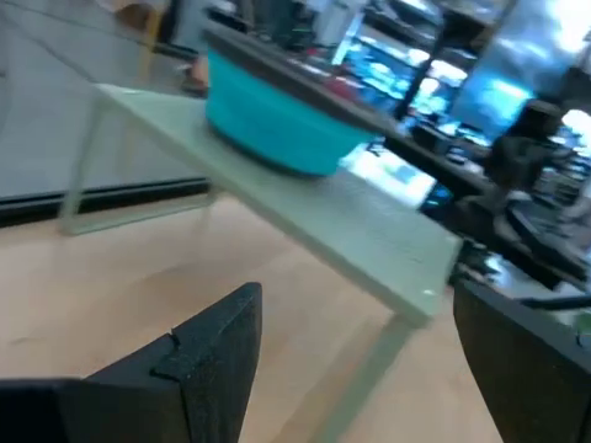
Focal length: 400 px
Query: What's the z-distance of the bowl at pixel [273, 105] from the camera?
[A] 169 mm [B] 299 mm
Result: [B] 299 mm
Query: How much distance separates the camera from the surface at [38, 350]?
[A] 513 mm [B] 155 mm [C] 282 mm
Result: [C] 282 mm
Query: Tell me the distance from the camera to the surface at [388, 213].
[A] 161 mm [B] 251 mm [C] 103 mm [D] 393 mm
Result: [D] 393 mm
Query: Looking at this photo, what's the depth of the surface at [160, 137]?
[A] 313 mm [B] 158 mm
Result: [A] 313 mm
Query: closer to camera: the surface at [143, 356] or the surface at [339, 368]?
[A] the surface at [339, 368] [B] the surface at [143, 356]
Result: [B] the surface at [143, 356]
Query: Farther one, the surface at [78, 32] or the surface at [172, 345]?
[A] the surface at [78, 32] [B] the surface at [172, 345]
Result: [A] the surface at [78, 32]
